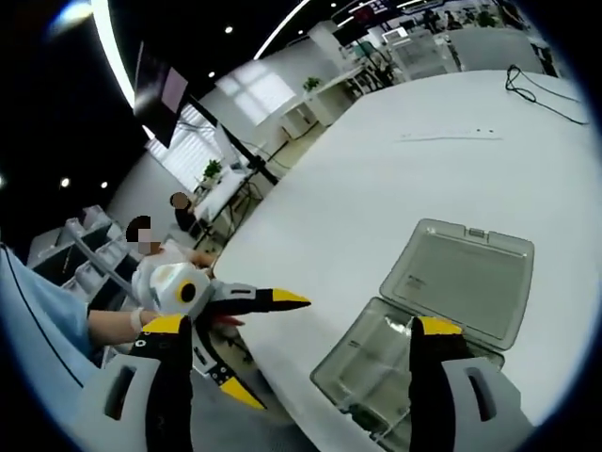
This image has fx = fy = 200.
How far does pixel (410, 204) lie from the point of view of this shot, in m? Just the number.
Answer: 0.290
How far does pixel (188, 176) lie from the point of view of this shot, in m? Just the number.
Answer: 4.026
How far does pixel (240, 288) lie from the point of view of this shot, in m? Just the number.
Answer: 0.243
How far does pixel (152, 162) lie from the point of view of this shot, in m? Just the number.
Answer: 3.550
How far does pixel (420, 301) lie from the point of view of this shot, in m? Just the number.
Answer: 0.168
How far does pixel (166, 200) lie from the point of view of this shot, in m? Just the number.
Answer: 3.907
